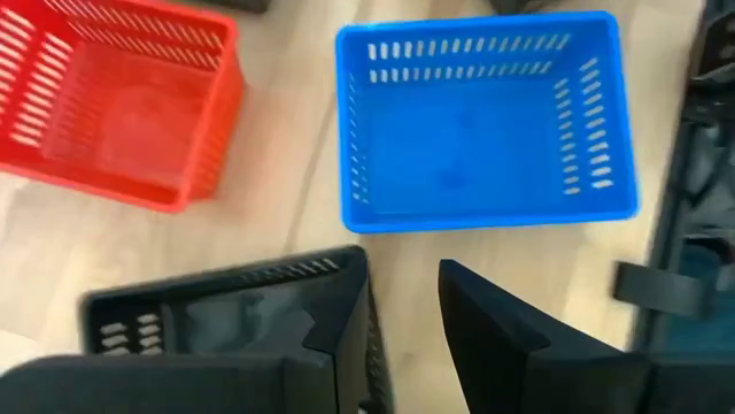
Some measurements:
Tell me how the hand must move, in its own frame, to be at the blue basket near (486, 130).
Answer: 6.8 centimeters right, 2.0 centimeters up and 16.1 centimeters forward
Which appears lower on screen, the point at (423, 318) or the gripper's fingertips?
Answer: the point at (423, 318)
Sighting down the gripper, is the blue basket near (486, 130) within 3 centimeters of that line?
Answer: no
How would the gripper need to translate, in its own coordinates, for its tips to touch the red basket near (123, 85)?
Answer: 18.4 centimeters left, 4.9 centimeters up and 17.5 centimeters forward
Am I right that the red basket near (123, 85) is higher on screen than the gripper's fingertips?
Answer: yes
